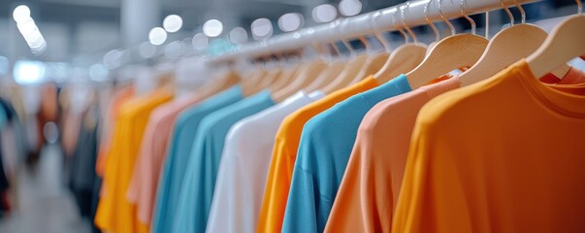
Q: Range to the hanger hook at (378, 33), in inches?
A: Looks like 82.6 inches.
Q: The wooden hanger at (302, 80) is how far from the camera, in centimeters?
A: Approximately 230.7 centimeters.
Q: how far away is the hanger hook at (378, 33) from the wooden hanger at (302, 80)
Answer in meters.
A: Somewhere around 0.317 meters.
